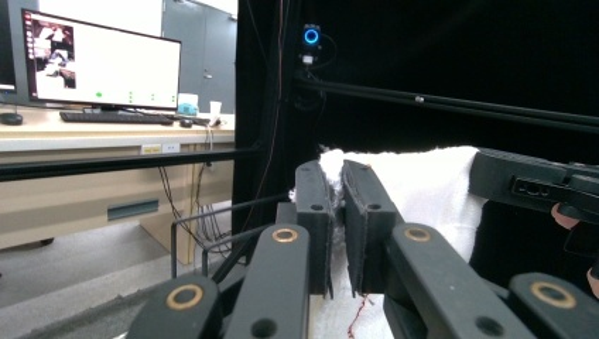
Prompt: Which of the two, the surface at (x=27, y=33) or the cloth @ (x=425, y=188), is further from the camera?
A) the surface at (x=27, y=33) B) the cloth @ (x=425, y=188)
Response: A

Prompt: Please verify whether the lens is less than 2000 mm from the surface at (x=584, y=151).
A) Yes B) No
Response: A

Prompt: Please report the distance between the lens and the surface at (x=418, y=164).
A) 266 mm B) 750 mm C) 447 mm D) 159 mm
Response: D

Prompt: Is the surface at (x=396, y=226) more remote from the camera than the surface at (x=89, y=245)?
A) No B) Yes
Response: A

Prompt: What's the spatial distance between the cloth @ (x=425, y=188) and the surface at (x=584, y=151)?
A) 7485 mm B) 3731 mm C) 927 mm D) 1860 mm
Response: C

